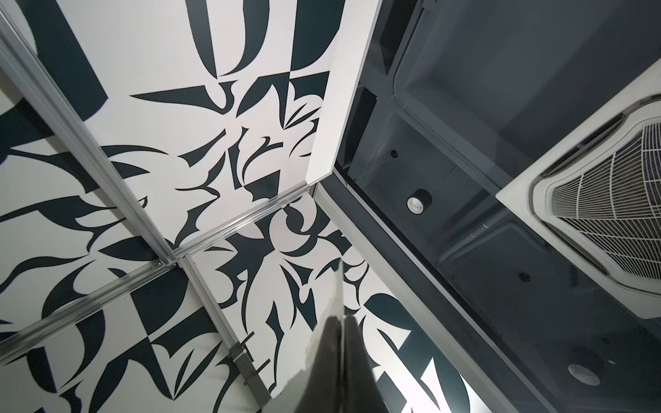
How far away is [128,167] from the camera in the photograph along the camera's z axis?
17.78 inches

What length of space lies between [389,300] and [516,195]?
1.140m

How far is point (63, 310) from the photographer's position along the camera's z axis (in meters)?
0.576

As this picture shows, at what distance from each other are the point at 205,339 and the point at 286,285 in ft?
0.847

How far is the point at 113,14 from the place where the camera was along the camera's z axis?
30.3 centimetres

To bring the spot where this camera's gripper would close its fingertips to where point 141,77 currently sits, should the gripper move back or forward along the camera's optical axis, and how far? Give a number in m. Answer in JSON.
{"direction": "forward", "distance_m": 0.273}

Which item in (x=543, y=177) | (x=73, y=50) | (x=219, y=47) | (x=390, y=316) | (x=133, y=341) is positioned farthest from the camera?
(x=543, y=177)

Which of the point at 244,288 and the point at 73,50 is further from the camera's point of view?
the point at 244,288

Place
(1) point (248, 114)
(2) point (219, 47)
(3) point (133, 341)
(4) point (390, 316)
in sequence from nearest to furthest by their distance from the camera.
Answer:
1. (2) point (219, 47)
2. (1) point (248, 114)
3. (3) point (133, 341)
4. (4) point (390, 316)

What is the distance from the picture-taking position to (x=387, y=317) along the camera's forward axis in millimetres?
799

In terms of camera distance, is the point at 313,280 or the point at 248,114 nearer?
the point at 248,114

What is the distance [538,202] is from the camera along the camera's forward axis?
127.1cm

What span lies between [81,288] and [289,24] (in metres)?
0.774

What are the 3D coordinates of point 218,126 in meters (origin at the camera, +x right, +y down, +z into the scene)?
(-0.267, -0.153, 0.521)

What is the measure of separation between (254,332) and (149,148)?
52.8cm

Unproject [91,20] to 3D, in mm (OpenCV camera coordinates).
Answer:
(-314, -213, 294)

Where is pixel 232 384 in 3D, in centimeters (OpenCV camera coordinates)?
(-27.2, 45.3, 60.2)

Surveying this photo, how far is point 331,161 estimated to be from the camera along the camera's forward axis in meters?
1.095

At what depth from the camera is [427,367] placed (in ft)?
2.417

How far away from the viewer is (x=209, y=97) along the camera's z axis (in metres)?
0.461

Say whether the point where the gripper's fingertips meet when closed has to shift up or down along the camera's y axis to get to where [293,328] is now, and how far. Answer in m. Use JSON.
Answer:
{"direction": "down", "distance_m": 0.322}

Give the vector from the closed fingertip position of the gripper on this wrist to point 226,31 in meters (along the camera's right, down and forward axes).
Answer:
(-0.193, -0.324, 0.308)

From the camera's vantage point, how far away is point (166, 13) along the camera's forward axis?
336 mm

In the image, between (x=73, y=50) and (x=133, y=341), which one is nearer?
(x=73, y=50)

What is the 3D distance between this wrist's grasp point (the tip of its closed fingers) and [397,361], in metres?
0.787

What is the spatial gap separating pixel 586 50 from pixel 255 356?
2.202 metres

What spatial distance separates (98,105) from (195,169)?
0.716 feet
